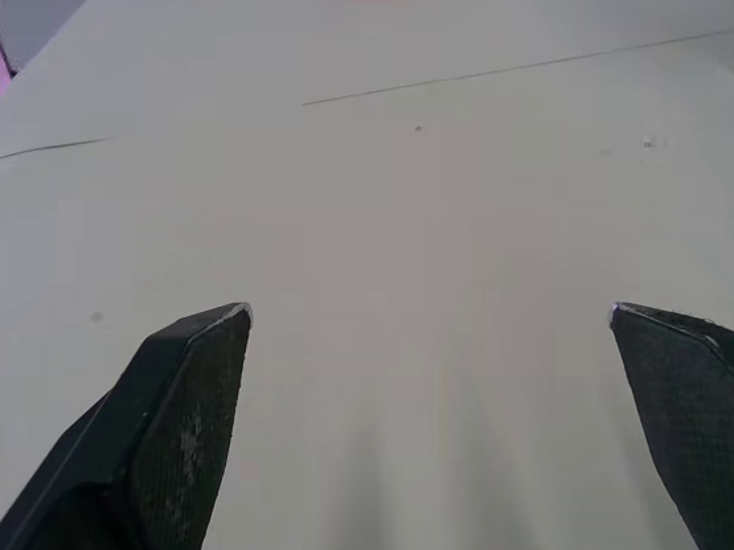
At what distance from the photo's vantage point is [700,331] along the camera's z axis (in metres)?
0.073

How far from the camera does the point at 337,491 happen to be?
0.142 m

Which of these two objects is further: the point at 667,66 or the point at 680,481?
the point at 667,66

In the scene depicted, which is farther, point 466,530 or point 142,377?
point 466,530

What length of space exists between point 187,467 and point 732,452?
0.236ft

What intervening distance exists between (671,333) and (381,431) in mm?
94

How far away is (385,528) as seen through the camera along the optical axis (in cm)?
13.4

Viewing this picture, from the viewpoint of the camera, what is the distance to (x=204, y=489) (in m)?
0.077

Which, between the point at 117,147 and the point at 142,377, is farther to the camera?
the point at 117,147

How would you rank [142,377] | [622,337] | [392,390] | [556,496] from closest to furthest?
[142,377], [622,337], [556,496], [392,390]

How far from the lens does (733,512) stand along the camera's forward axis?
0.217 feet

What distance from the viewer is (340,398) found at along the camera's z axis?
16.1 centimetres

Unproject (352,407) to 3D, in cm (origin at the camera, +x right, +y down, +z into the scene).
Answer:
(-0.4, 4.0, 15.9)

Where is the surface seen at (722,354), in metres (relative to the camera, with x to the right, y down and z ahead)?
(0.048, 0.011, 0.068)

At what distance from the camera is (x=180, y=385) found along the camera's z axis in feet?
0.227

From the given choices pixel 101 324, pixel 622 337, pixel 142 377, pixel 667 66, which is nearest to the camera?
pixel 142 377

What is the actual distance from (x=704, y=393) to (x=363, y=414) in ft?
0.335

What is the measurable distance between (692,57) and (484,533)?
0.886ft

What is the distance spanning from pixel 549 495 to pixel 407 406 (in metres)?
0.046

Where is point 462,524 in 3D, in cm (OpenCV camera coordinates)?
(2.4, 6.3, 13.1)

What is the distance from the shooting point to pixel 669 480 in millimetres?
81

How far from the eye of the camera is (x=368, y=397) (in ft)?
0.526
